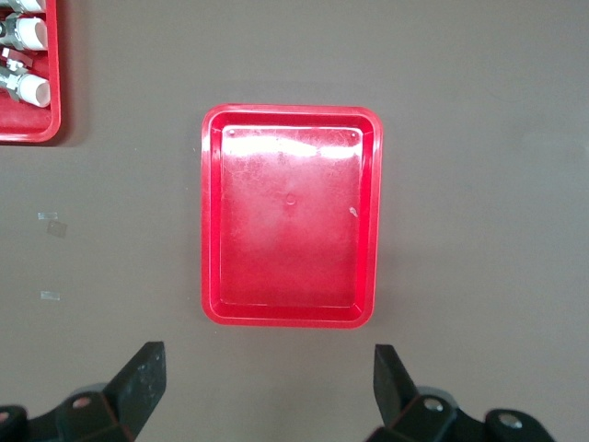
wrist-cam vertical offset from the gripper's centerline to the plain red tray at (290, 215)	0.9 in up
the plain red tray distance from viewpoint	22.1 in
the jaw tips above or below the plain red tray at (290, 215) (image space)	below
